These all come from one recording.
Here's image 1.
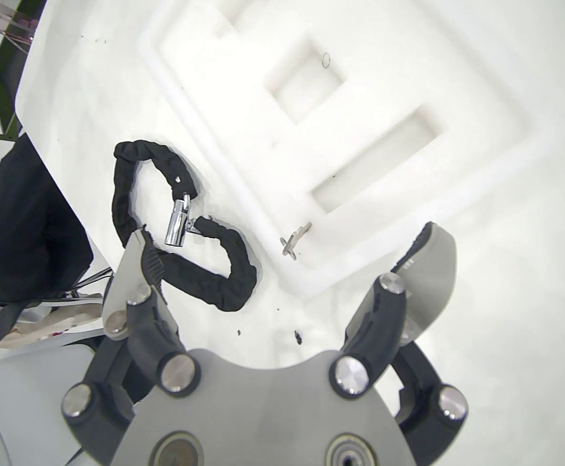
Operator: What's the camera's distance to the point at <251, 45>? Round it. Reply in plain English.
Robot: The point at <251, 45> has a depth from the camera of 0.18 meters.
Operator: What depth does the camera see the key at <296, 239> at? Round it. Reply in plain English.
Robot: The key at <296, 239> appears at a camera distance of 0.19 meters.
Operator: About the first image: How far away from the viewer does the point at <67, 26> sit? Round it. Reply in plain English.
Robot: The point at <67, 26> appears at a camera distance of 0.29 meters.
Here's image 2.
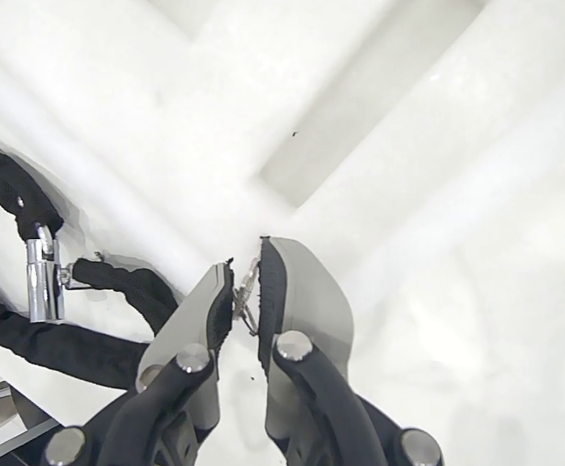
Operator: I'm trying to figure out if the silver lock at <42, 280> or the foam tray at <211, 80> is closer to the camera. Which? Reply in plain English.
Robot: Between the silver lock at <42, 280> and the foam tray at <211, 80>, the one closer to the camera is the foam tray.
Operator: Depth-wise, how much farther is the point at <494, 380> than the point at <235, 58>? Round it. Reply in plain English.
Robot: The depth gap between the point at <235, 58> and the farther point at <494, 380> is 0.04 meters.
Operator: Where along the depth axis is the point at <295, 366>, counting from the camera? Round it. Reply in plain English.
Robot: Looking through the camera, the point at <295, 366> is about 0.08 meters away.
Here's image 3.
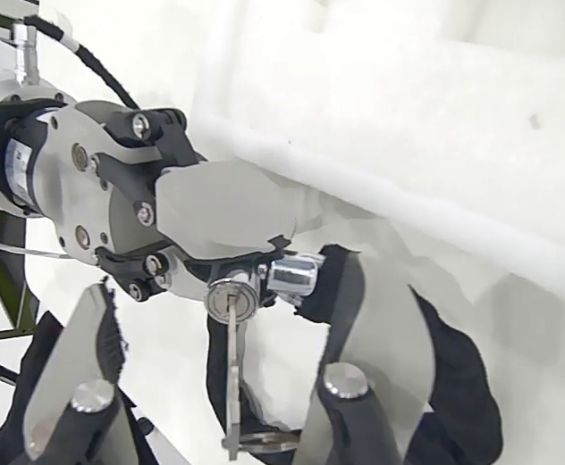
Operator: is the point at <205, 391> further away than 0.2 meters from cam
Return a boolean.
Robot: True
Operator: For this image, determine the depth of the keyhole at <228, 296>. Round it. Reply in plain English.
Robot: The keyhole at <228, 296> lies at roughly 0.14 meters from the camera.
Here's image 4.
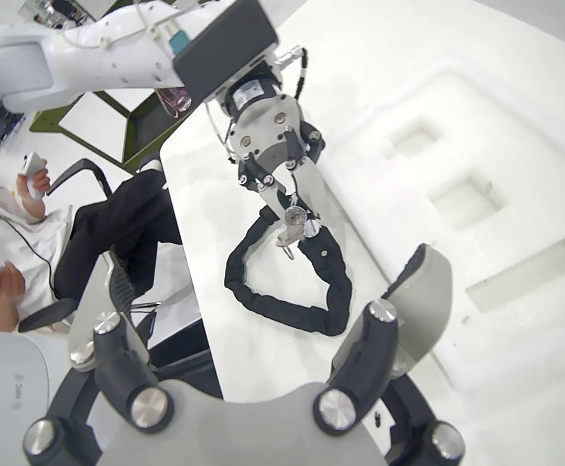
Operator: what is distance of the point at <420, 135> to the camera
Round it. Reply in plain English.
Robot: Along the camera's viewing axis, the point at <420, 135> is 0.30 meters out.
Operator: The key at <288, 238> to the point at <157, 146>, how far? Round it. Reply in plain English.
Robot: The vector from the key at <288, 238> to the point at <157, 146> has a length of 0.88 meters.
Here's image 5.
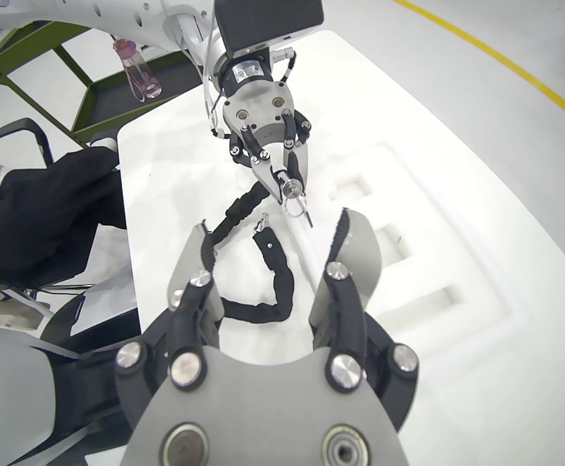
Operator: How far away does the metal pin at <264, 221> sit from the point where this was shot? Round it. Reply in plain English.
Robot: The metal pin at <264, 221> appears at a camera distance of 0.34 meters.
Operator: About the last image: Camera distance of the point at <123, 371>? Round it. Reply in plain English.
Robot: The range from the camera to the point at <123, 371> is 0.06 meters.
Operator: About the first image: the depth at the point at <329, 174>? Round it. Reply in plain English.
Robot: The range from the camera to the point at <329, 174> is 0.18 meters.
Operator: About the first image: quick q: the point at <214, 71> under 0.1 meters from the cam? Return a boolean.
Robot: False
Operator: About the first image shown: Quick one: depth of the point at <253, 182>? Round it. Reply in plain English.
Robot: The camera's distance to the point at <253, 182> comes out to 0.20 meters.
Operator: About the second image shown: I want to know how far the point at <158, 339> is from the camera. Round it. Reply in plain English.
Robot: Seen from the camera, the point at <158, 339> lies at a depth of 0.09 meters.
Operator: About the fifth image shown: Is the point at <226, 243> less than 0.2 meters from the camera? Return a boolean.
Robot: False
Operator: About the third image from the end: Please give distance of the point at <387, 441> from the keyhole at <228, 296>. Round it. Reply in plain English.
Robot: The point at <387, 441> and the keyhole at <228, 296> are 0.08 meters apart.
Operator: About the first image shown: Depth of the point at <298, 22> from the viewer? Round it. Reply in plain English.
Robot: The estimated depth of the point at <298, 22> from the camera is 0.16 meters.
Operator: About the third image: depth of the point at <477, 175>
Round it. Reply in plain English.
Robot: Measured from the camera, the point at <477, 175> is 0.19 meters away.
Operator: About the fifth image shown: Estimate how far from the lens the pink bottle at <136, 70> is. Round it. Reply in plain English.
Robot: The pink bottle at <136, 70> sits 0.76 meters from the camera.
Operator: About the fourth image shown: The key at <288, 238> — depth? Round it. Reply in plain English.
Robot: The depth of the key at <288, 238> is 0.21 meters.
